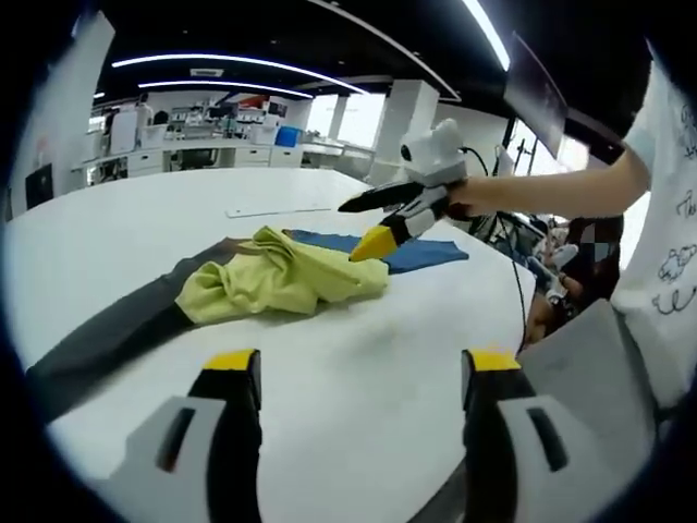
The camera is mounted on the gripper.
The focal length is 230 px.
point <540, 272> depth value:
137.6 cm
farther target (point <410, 95>, point <181, 178>):
point <410, 95>
point <540, 328> camera distance:
80.3 cm
